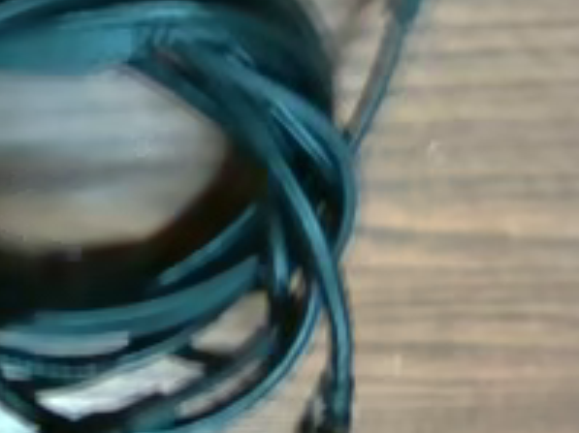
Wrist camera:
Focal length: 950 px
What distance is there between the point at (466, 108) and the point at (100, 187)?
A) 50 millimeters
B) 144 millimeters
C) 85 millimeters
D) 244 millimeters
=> C
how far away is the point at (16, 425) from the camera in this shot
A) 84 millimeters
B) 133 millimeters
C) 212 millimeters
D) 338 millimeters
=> C
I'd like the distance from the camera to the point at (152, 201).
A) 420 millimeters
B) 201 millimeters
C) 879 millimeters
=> B
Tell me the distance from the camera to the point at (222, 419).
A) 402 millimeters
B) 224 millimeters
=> B
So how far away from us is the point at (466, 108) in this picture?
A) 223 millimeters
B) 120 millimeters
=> A
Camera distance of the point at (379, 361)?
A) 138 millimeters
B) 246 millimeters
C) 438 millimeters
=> B
